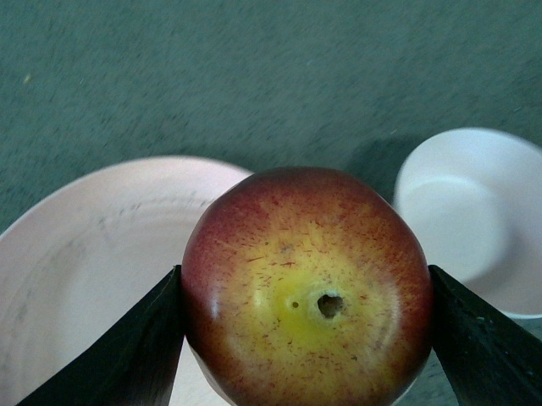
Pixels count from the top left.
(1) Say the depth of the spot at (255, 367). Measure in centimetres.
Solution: 7.6cm
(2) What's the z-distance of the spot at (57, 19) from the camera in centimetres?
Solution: 31.5cm
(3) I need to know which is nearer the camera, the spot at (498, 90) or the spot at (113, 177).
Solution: the spot at (113, 177)
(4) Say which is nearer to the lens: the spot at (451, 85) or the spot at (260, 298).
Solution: the spot at (260, 298)
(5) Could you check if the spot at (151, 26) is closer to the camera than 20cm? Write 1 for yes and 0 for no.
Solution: 0
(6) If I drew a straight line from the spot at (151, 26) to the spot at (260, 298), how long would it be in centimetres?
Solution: 32.3cm
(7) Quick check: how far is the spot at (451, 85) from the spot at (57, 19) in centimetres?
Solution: 36.8cm
